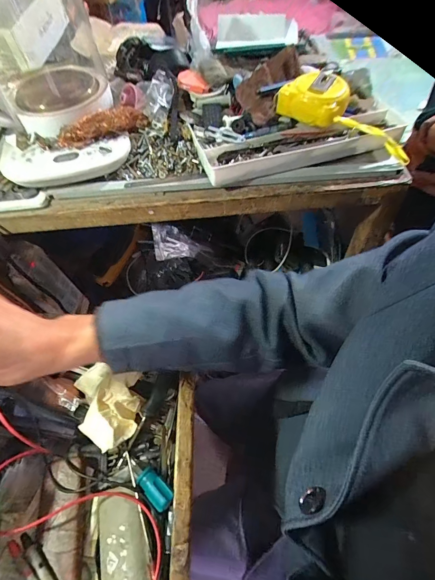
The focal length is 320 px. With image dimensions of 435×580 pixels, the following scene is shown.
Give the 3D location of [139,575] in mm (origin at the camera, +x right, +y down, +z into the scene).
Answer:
(-88, 322, 366)

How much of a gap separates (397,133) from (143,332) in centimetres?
41.3

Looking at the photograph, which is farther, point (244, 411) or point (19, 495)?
point (244, 411)

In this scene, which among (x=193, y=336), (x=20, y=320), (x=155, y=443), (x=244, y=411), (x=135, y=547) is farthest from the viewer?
(x=244, y=411)

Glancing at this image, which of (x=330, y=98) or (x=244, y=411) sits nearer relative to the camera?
(x=330, y=98)

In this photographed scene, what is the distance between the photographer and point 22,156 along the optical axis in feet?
1.39

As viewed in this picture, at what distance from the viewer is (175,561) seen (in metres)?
0.33

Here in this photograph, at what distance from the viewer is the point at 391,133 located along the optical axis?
42.4 centimetres

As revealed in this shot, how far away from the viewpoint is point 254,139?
0.42 meters

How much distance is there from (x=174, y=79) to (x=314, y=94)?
7.62 inches

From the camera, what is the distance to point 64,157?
0.42 metres

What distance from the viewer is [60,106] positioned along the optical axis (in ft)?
1.49

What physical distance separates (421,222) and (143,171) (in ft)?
3.25

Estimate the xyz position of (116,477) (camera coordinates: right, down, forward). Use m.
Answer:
(-0.138, 0.255, 0.443)

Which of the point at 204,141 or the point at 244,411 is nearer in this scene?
the point at 204,141

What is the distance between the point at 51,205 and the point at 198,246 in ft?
1.18

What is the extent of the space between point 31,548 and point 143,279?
1.674 ft

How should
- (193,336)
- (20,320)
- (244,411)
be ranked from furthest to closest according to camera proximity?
1. (244,411)
2. (193,336)
3. (20,320)

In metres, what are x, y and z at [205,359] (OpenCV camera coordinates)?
(-0.013, 0.075, 0.354)

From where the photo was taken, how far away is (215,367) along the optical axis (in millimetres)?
363

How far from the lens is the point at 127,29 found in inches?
23.52

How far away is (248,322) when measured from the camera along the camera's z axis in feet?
1.14

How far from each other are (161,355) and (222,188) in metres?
0.23
